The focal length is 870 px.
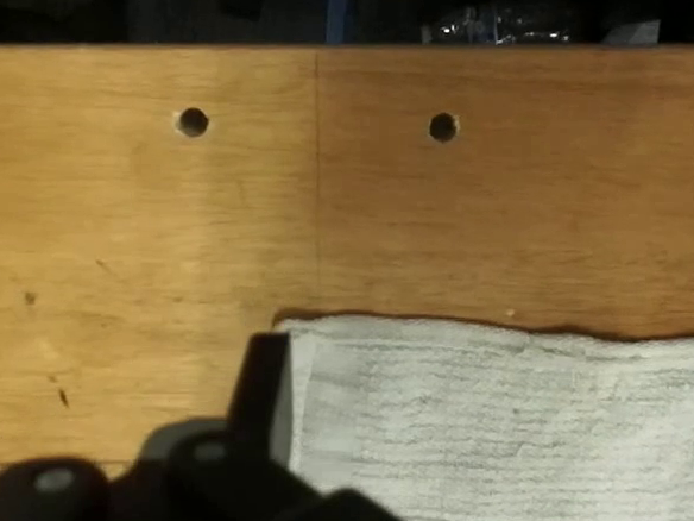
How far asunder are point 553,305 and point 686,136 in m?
0.068

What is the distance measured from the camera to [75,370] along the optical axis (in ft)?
0.963

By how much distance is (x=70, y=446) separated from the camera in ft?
0.990

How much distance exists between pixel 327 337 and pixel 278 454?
6.15 inches

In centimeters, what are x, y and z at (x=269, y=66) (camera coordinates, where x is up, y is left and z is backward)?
(6.0, 2.4, -26.7)

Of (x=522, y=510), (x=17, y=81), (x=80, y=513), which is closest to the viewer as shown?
(x=80, y=513)

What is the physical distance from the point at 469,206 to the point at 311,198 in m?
0.051

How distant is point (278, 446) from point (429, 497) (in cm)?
18.4

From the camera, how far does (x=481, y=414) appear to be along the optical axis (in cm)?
29.6

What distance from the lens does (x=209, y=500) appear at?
0.106 m

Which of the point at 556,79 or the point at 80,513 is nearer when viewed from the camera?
the point at 80,513

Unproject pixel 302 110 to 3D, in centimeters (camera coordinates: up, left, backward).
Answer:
(4.7, 1.4, -27.0)

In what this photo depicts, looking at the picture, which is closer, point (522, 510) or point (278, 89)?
point (278, 89)

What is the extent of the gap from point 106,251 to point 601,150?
0.162 metres

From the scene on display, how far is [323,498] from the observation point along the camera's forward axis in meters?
0.099

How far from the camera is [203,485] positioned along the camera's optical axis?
109 mm

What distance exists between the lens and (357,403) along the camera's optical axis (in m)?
0.293

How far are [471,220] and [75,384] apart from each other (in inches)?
5.62

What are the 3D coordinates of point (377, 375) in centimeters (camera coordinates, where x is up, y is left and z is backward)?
(-3.8, -1.0, -29.0)

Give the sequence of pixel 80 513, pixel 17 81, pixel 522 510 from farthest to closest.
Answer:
pixel 522 510 > pixel 17 81 > pixel 80 513

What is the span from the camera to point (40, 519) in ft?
0.331

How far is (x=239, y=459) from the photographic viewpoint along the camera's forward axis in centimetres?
11.5

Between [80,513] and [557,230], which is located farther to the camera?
[557,230]
